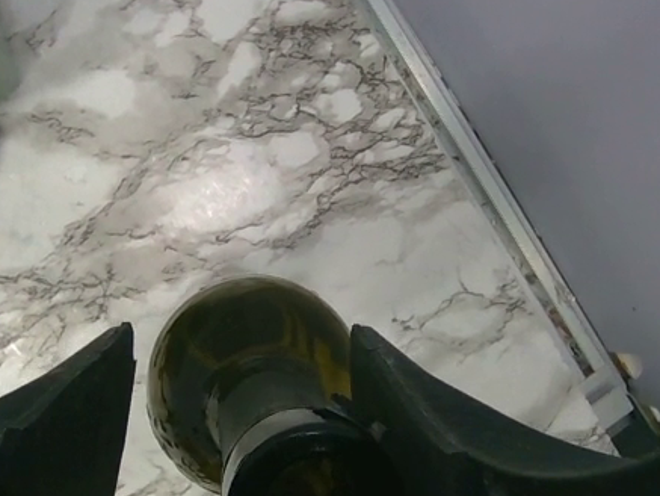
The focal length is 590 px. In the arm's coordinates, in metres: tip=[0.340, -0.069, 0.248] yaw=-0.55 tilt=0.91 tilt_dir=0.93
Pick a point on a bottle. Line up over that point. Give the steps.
Bottle: pixel (293, 477)
Going straight down, the gripper lands at: (235, 332)
Gap right in the picture ≈ 0.004 m
Gap up in the picture ≈ -0.016 m
Picture right, in the arm's axes = (cos(yaw), sin(yaw)) = (cos(-0.55), sin(-0.55)) = (0.853, -0.523)
Picture up, in the arm's axes = (-sin(yaw), cos(yaw)) = (0.523, 0.853)
Move = gap right × picture right + gap up × picture up = 0.004 × (0.853, -0.523) + (-0.016) × (0.523, 0.853) = (-0.005, -0.016) m
New position = tip + move = (0.340, -0.069) + (-0.005, -0.016) = (0.335, -0.085) m
Distance to move = √((-0.005)² + (-0.016)²) = 0.017 m
Lined up already (within 0.02 m)? 0.017 < 0.02, so yes
